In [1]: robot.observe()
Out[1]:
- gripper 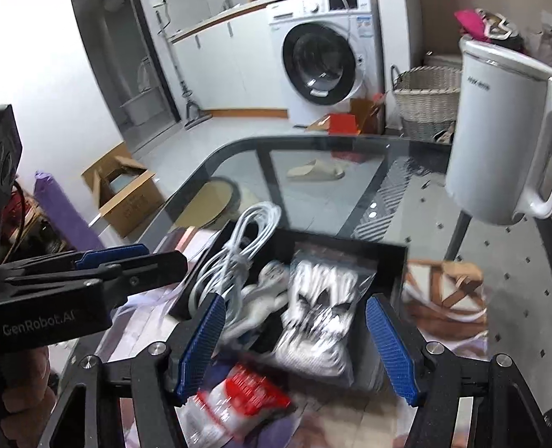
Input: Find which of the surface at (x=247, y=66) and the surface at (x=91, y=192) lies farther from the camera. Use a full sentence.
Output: Of the surface at (x=247, y=66) and the surface at (x=91, y=192), the camera is farther from the surface at (x=247, y=66).
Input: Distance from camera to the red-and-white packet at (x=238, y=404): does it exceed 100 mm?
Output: yes
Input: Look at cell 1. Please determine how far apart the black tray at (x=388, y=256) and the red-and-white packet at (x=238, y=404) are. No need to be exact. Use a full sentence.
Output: Measured in 3D, the distance from the black tray at (x=388, y=256) to the red-and-white packet at (x=238, y=404) is 179 mm.
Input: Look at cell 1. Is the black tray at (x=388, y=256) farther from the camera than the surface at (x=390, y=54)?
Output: no
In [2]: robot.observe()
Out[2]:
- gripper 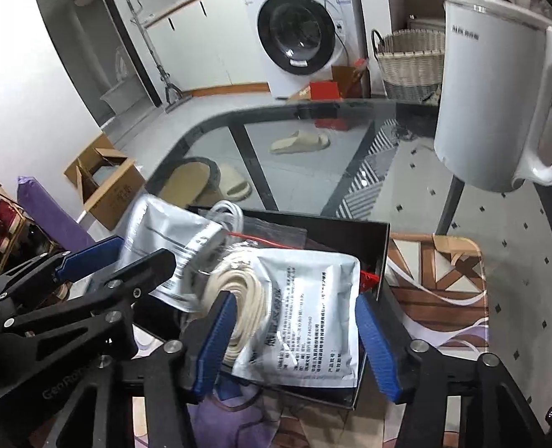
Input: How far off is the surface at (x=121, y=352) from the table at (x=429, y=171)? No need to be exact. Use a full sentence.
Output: The Euclidean distance from the table at (x=429, y=171) to the surface at (x=121, y=352) measures 965 mm.
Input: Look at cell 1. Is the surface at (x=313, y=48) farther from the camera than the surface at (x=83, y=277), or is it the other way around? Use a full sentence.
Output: As for the surface at (x=313, y=48) and the surface at (x=83, y=277), the farther away is the surface at (x=313, y=48).
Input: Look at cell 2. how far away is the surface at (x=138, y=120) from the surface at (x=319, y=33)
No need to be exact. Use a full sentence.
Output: distance from the surface at (x=319, y=33) to the surface at (x=138, y=120) is roughly 1720 mm
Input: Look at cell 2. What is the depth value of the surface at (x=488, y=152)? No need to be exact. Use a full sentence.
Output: The surface at (x=488, y=152) has a depth from the camera of 199 mm.
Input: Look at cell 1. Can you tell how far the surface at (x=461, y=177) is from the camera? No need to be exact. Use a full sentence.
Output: The distance from the camera to the surface at (x=461, y=177) is 275 mm.
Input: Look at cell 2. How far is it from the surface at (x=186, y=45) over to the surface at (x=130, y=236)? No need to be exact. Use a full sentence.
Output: Measured in 3D, the distance from the surface at (x=186, y=45) to the surface at (x=130, y=236) is 2035 mm.
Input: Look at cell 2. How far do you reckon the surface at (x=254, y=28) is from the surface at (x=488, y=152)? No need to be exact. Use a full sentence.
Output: The distance from the surface at (x=254, y=28) to the surface at (x=488, y=152) is 1388 mm.
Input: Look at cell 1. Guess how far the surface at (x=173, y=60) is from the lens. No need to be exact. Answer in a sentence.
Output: The distance from the camera to the surface at (x=173, y=60) comes out to 1820 mm.
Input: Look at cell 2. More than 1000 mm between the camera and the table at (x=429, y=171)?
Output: no
